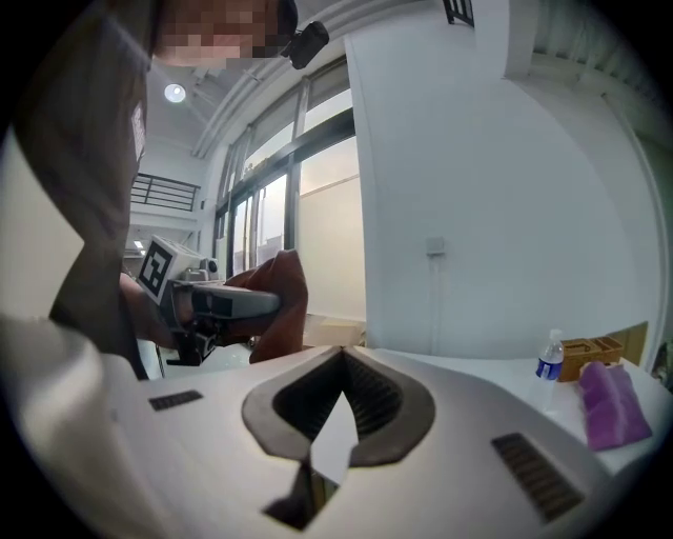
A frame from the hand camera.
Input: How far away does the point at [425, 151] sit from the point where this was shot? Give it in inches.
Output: It's 26.7in away.
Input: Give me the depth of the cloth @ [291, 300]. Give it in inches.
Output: The cloth @ [291, 300] sits about 6.4in away.
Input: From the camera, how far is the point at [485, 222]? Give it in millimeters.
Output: Maybe 551mm.
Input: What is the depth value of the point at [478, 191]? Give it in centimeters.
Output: 55.6cm.
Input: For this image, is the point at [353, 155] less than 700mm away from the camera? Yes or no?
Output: No
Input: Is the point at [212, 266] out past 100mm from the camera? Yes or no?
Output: Yes
